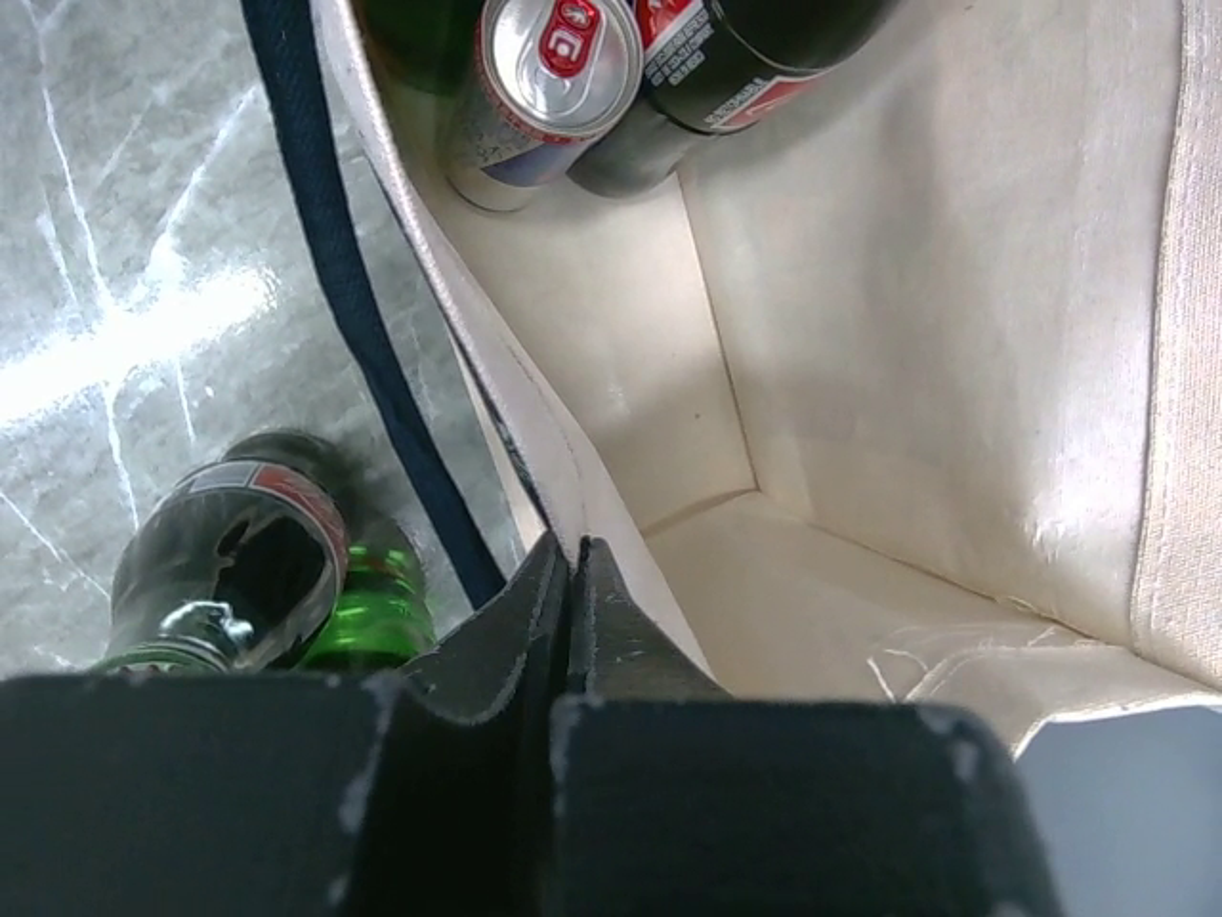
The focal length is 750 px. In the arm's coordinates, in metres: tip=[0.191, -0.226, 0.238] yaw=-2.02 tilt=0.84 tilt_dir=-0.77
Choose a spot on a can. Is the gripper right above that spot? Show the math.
Can: pixel (554, 81)
Spot straight below the gripper: (442, 456)
Error right in the picture ~ 0.020 m
Error up in the picture ~ 0.127 m
Picture right, in the arm's axes = (cos(yaw), sin(yaw)) = (cos(-2.02), sin(-2.02)) = (-0.434, -0.901)
Picture up, in the arm's axes = (-sin(yaw), cos(yaw)) = (0.901, -0.434)
Move = error right * picture right + error up * picture up = 0.020 * (-0.434, -0.901) + 0.127 * (0.901, -0.434) = (0.106, -0.073) m
New position = tip + move = (0.191, -0.226) + (0.106, -0.073) = (0.297, -0.299) m
Length of the move = sqrt(0.106**2 + (-0.073)**2) = 0.129 m
Lined up (within 0.02 m)? 0.129 >= 0.02, so no
